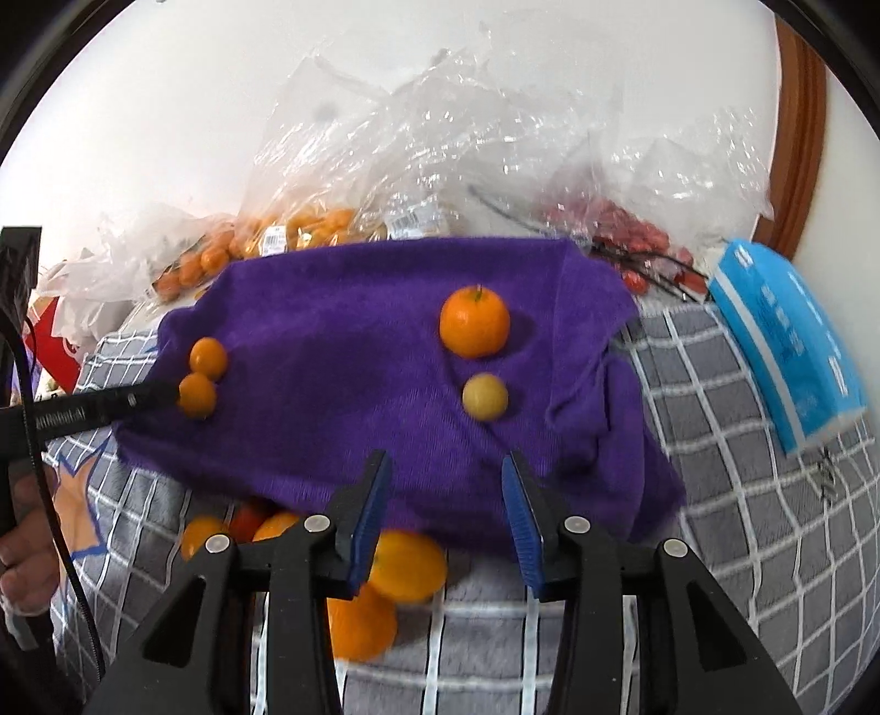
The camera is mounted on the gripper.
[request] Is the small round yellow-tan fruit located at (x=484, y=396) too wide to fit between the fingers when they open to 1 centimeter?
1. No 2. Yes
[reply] 2.
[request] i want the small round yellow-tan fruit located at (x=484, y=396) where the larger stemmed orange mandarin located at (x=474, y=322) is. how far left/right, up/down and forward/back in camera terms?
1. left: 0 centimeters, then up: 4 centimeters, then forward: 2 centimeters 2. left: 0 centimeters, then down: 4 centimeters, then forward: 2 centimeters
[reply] 1.
